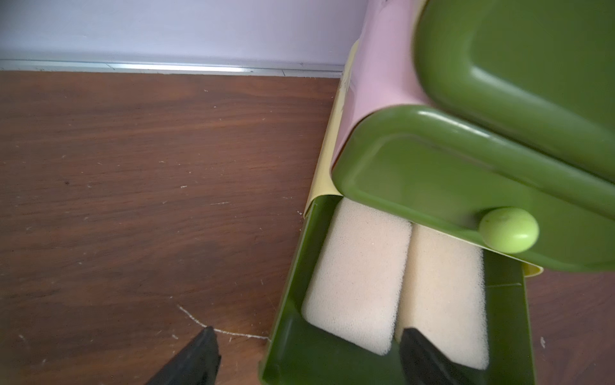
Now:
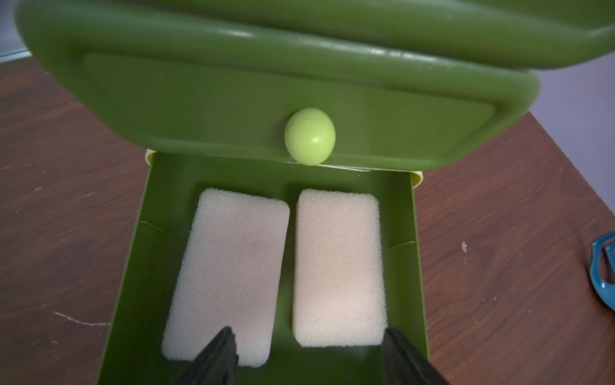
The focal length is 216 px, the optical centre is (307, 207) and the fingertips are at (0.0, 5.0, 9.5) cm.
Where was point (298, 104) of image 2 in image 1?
[509, 203]
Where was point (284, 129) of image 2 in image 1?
[486, 217]
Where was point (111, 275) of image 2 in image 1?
[231, 284]
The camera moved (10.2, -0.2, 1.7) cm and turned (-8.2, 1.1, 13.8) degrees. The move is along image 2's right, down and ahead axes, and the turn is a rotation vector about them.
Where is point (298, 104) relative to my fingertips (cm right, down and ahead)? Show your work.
In image 1: (509, 203)
Lens distortion: small
With the camera's turn undone = (509, 203) rotated by (8.2, -1.1, -13.8) degrees = (497, 124)
Shift in x = 497 - 298 = 199 px
Pixels from centre = 497 - 307 = 190 px
Depth = (focal length * move right - pixels from centre * move ahead) / shift = (216 * 10.2 - 190 * 1.7) / 199 = (2203.2 - 323) / 199 = 1880.2 / 199 = 9.4 cm
Right of the camera ~ -0.4 cm
Down from the camera ~ -4.2 cm
From the fingertips = (right, down, depth) - fingertips = (-0.4, -4.2, 9.4) - (0.0, 5.0, 9.5) = (-0.4, -9.2, -0.1) cm
Would the fingertips close on that exact spot? no
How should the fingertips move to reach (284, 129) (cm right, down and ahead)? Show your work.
In image 1: (486, 217)
Lens distortion: small
With the camera's turn undone = (486, 217) rotated by (8.2, -1.1, -13.8) degrees = (476, 144)
Shift in x = 476 - 284 = 192 px
Pixels from centre = 476 - 307 = 169 px
Depth = (focal length * move right - pixels from centre * move ahead) / shift = (216 * 10.2 - 169 * 1.7) / 192 = (2203.2 - 287.3) / 192 = 1915.9 / 192 = 10.0 cm
Right of the camera ~ -1.0 cm
Down from the camera ~ -3.4 cm
From the fingertips = (right, down, depth) - fingertips = (-1.0, -3.4, 10.0) - (0.0, 5.0, 9.5) = (-1.0, -8.4, 0.5) cm
Would the fingertips close on that exact spot? no
